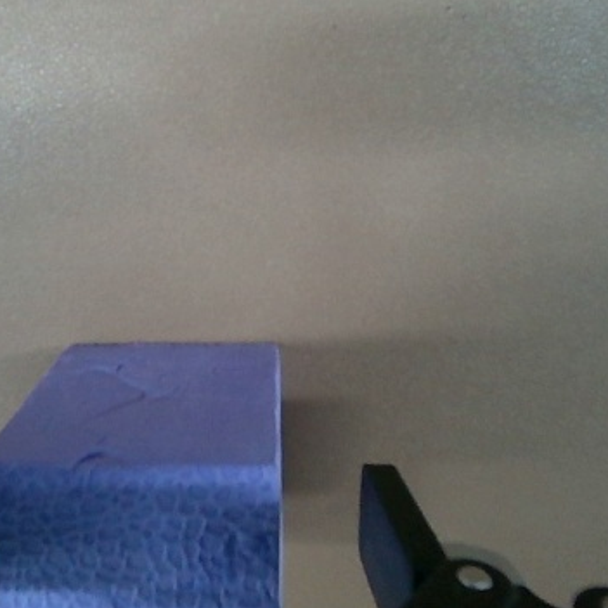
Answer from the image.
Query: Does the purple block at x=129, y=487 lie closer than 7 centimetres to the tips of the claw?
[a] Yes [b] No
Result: a
